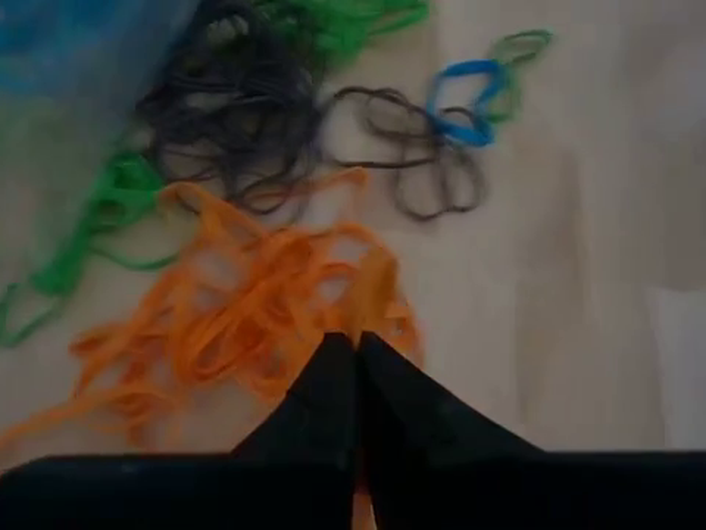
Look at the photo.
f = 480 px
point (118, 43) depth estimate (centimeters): 20.7
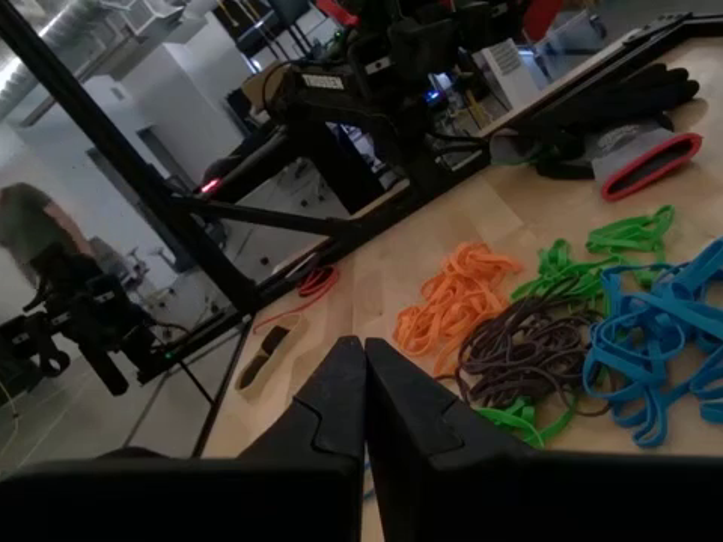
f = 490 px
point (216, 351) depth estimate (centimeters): 90.2
